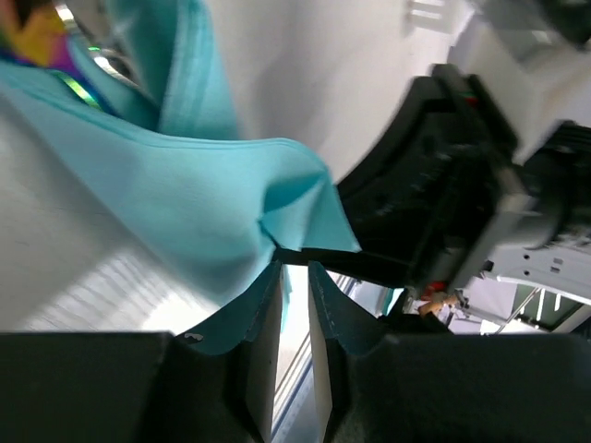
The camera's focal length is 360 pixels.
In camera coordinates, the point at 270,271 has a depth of 5.0 in.
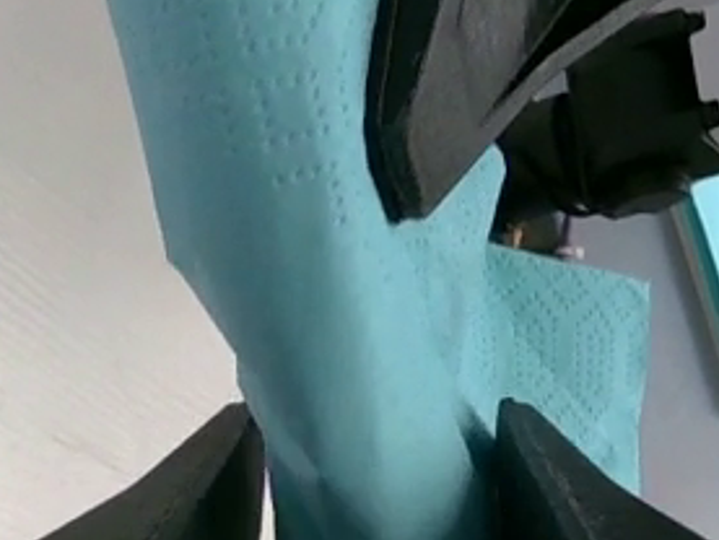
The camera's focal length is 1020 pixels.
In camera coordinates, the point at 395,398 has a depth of 4.6 in.
